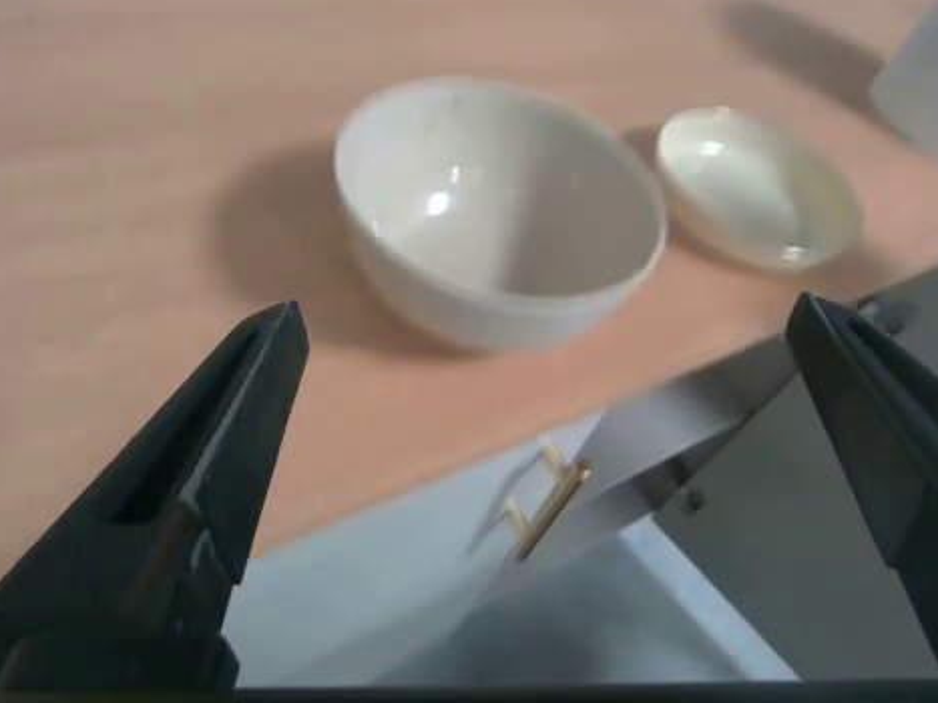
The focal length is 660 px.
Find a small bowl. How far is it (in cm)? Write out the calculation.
Pixel: (766, 203)
Edges: (657, 148), (854, 238)
Size in pixels = √((854 - 657)² + (238 - 148)²) = 217 px
Physical size ≈ 14.5 cm
Distance from the camera = focal length · physical size / size in pixels = 660 · 14.5 / 217 = 44.1 cm
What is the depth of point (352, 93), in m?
0.425
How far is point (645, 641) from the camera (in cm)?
106.5
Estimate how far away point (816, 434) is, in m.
0.802
